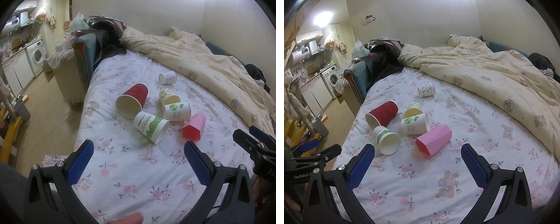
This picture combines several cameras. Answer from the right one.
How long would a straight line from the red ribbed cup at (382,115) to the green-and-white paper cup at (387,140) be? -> 10.8cm
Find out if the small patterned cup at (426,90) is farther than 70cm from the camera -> No
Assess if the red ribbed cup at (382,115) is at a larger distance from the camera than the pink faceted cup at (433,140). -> Yes
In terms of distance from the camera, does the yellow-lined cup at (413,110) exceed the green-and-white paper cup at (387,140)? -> Yes
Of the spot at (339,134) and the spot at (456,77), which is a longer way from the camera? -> The spot at (339,134)
